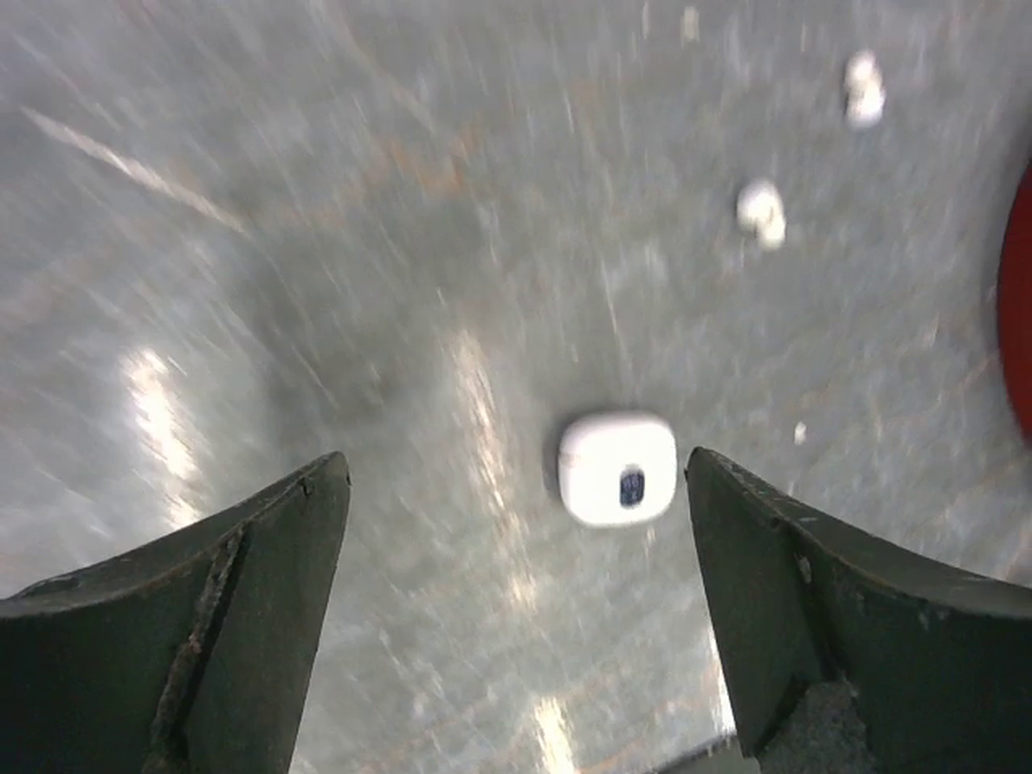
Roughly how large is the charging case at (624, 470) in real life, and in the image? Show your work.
True size ~ 5.3 cm
Edge pixels: (558, 470), (676, 470)
Size in the image = 676 - 558 = 118 px
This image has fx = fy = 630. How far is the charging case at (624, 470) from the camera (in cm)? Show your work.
Distance = focal length * true size / size in the image = 630 * 5.3 / 118 = 28.3 cm
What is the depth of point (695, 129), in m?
0.28
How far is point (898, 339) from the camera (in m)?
0.34
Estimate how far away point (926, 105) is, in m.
0.33
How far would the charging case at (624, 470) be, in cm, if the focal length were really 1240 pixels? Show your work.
Distance = focal length * true size / size in the image = 1240 * 5.3 / 118 = 55.7 cm
